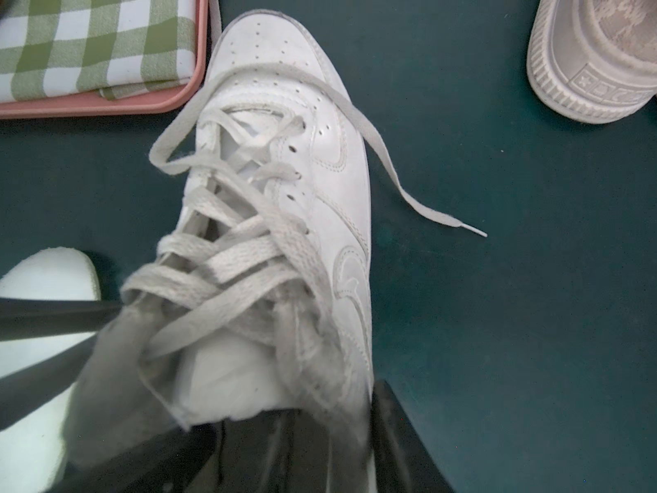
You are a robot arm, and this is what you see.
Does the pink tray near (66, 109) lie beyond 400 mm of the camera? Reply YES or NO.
NO

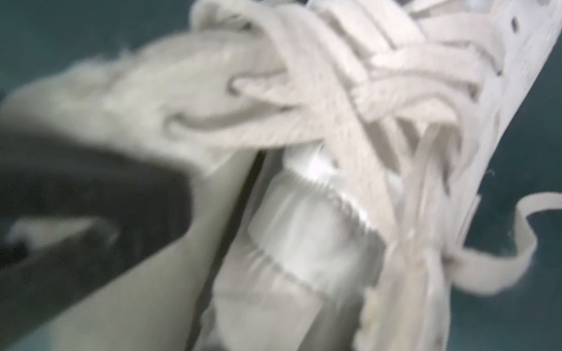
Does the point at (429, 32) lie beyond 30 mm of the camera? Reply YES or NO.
YES

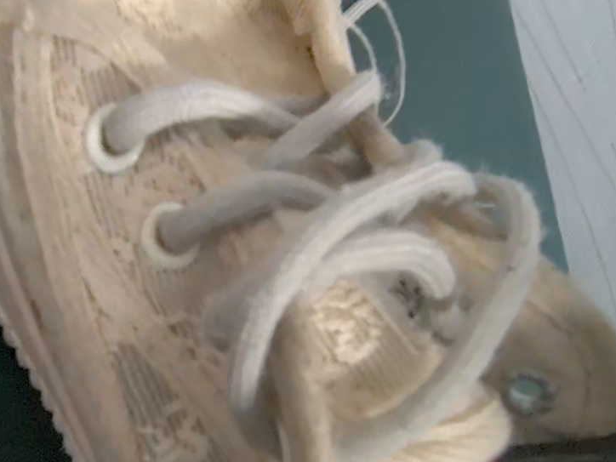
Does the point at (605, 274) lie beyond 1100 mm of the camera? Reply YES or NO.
NO

